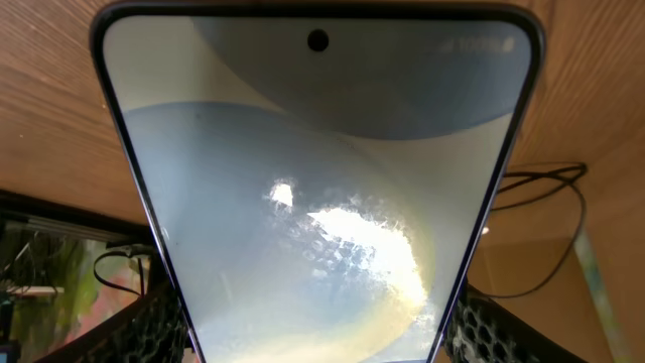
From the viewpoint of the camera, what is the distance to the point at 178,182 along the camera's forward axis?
0.067 m

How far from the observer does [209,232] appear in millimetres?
74

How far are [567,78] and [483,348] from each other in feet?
0.710

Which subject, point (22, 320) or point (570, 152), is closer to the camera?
point (570, 152)

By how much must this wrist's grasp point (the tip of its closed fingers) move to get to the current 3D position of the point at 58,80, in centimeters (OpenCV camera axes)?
(-15.0, -9.2, 9.0)

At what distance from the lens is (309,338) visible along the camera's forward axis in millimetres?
92

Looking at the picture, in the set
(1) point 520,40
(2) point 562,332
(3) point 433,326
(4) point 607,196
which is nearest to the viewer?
(1) point 520,40

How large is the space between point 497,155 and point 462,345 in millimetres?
54

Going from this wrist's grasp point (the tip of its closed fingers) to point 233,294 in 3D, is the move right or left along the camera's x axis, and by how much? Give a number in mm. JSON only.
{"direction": "left", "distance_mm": 22}

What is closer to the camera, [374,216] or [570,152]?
[374,216]

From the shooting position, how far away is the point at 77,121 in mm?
224

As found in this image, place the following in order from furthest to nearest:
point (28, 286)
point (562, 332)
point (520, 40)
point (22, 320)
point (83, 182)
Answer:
point (22, 320) → point (28, 286) → point (562, 332) → point (83, 182) → point (520, 40)

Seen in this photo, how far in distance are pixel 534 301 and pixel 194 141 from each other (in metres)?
1.020

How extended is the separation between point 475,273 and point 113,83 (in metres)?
0.995

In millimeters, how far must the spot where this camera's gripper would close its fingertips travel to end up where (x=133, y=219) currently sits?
425

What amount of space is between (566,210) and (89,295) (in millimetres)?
1724

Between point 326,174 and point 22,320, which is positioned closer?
point 326,174

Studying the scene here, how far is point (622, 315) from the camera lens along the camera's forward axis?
2.411 ft

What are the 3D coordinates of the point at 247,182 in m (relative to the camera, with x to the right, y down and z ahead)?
(-0.015, 0.000, 0.067)

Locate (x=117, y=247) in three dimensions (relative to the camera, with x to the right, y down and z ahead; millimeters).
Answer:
(-307, 98, 485)

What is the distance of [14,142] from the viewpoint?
0.243m

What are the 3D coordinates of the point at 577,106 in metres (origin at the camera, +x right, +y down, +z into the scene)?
(0.196, -0.058, 0.249)

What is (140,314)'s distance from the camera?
0.233ft

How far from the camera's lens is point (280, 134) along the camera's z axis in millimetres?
62

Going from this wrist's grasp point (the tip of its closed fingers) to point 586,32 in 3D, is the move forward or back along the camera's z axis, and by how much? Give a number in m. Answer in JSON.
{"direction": "forward", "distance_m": 0.083}

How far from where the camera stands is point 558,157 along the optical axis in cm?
33.9

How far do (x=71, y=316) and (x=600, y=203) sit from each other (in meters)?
1.863
